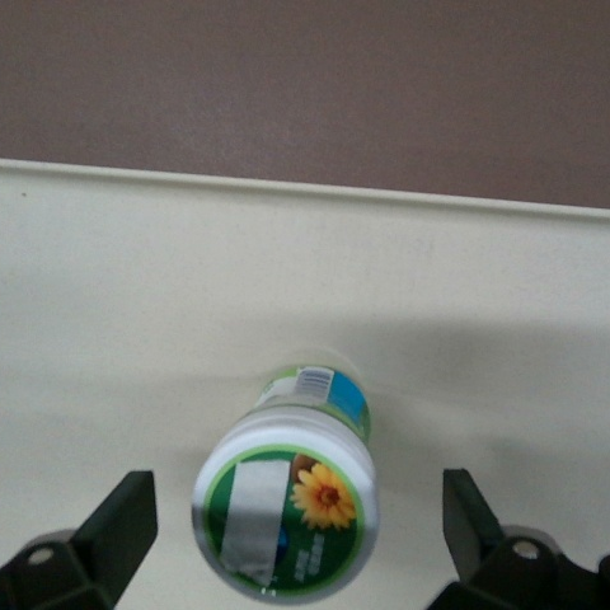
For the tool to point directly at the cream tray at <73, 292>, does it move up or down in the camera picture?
up
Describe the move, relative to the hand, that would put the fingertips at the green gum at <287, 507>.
left 3 millimetres, down 4 millimetres and back 13 millimetres
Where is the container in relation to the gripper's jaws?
The container is between the two jaws.
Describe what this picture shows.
A small container with a flower on its round lid stands on a pale surface between two gripper fingers.
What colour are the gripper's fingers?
Black
